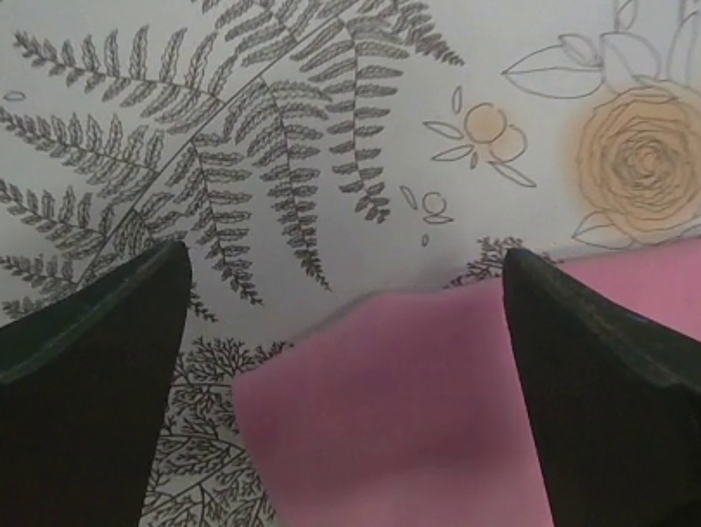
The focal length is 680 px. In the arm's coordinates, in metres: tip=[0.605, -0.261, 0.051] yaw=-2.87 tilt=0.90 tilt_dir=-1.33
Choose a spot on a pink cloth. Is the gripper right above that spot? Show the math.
Pink cloth: at (385, 429)
Going straight down, the gripper lands at: (341, 251)
Offset right in the image ≈ 0.011 m
Offset up in the image ≈ -0.047 m
Image right, in the arm's axes = (cos(yaw), sin(yaw)) = (cos(-2.87), sin(-2.87)) = (-0.963, -0.268)
Image up, in the arm's axes = (-sin(yaw), cos(yaw)) = (0.268, -0.963)
Move = offset right * image right + offset up * image up = 0.011 * (-0.963, -0.268) + (-0.047) * (0.268, -0.963) = (-0.023, 0.042) m
Target = tip + move = (0.605, -0.261) + (-0.023, 0.042) = (0.582, -0.219) m
Distance to move = sqrt((-0.023)^2 + 0.042^2) = 0.048 m
Lined up (within 0.02 m)? 0.048 >= 0.02, so no
